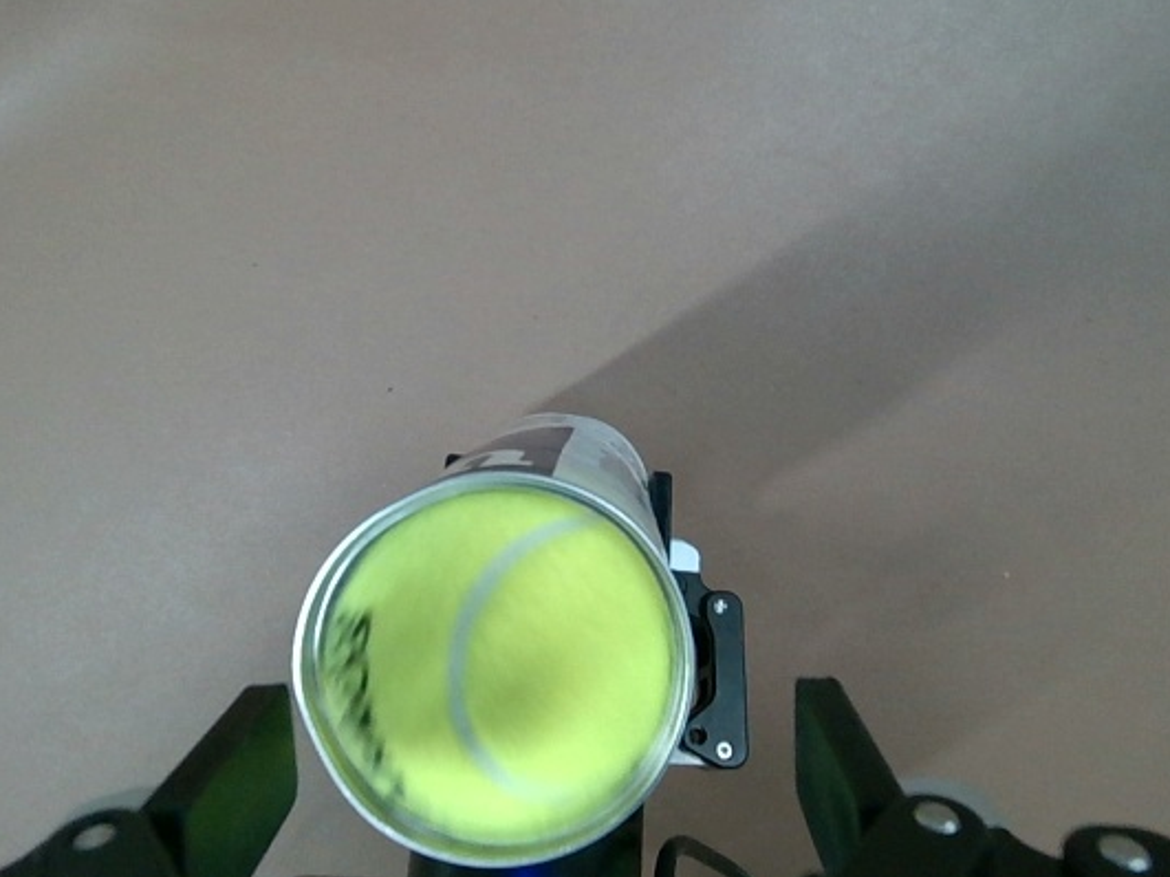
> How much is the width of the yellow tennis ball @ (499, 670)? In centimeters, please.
Just about 6.6 cm.
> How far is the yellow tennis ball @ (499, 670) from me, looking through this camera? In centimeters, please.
Depth: 16.5 cm.
